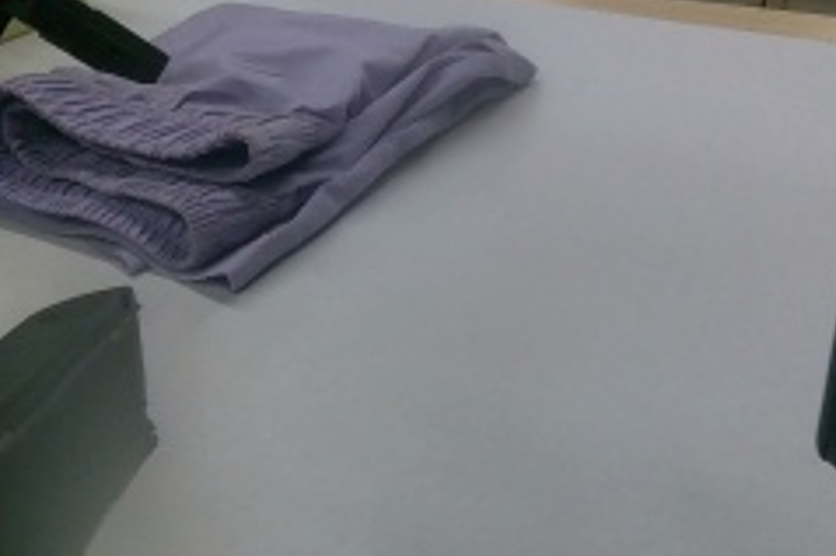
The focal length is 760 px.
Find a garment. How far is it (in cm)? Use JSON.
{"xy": [187, 173], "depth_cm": 24.5}
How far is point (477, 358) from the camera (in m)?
0.210
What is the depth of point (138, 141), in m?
0.249
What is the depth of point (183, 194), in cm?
24.0
